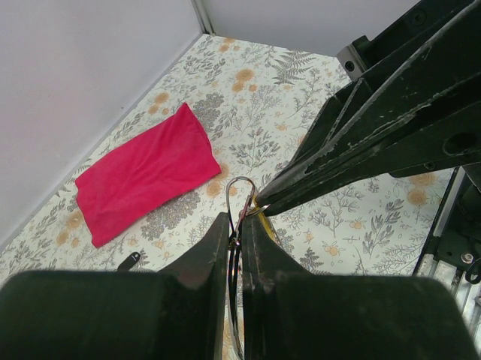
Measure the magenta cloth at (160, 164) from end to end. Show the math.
True span ≈ 29.4 cm
Edge pixels: (83, 214), (206, 135)
Span in the image = √((206 − 83)² + (214 − 135)²) = 146 px
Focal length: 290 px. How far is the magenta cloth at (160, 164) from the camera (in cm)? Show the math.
Distance from the camera = focal length × true span / span in the image = 290 × 29.4 / 146 = 58.4 cm
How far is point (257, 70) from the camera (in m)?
0.712
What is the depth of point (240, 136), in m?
0.615
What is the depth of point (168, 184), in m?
0.575
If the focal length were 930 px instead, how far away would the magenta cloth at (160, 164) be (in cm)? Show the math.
Distance from the camera = focal length × true span / span in the image = 930 × 29.4 / 146 = 187.3 cm
